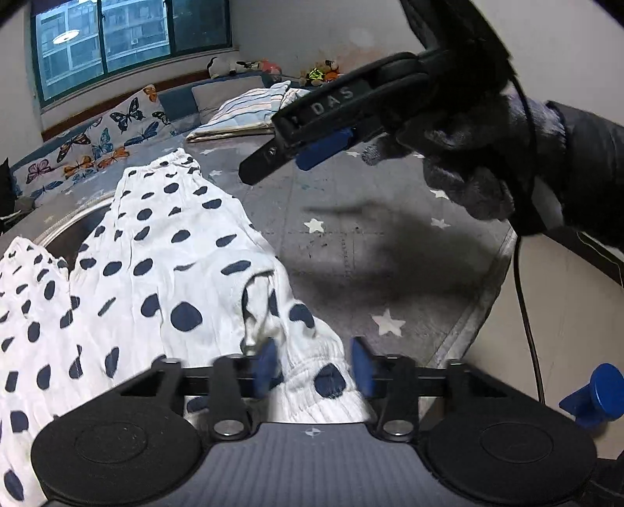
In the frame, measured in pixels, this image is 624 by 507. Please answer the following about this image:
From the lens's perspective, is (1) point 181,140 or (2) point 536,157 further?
(1) point 181,140

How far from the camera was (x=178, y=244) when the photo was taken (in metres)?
0.236

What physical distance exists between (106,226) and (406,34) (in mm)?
1949

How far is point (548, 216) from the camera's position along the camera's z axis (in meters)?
0.140

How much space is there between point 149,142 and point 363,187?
1.828 metres

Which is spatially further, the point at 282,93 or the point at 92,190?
the point at 282,93

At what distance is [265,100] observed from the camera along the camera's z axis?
0.497m

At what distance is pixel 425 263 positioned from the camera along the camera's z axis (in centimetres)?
22.0

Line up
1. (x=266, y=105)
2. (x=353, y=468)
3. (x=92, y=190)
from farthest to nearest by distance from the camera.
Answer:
(x=266, y=105), (x=92, y=190), (x=353, y=468)

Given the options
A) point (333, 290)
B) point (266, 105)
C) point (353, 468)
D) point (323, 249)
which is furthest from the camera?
point (266, 105)

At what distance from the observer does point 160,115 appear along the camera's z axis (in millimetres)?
1530

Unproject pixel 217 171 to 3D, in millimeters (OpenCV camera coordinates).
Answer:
(-134, -136, 363)

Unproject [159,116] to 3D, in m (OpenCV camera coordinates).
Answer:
(-1.042, -1.034, 1.527)

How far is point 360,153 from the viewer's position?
0.388 metres

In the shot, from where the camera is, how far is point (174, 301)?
166mm

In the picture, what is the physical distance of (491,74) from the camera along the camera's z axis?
0.108 metres

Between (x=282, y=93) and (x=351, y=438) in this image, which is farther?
(x=282, y=93)

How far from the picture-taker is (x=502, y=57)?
0.095m

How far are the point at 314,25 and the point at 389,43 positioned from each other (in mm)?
693

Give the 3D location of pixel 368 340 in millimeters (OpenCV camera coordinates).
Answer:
(32, 41, 171)

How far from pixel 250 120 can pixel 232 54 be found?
2.814m

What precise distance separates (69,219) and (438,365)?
0.480 metres

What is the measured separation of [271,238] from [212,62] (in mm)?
2433
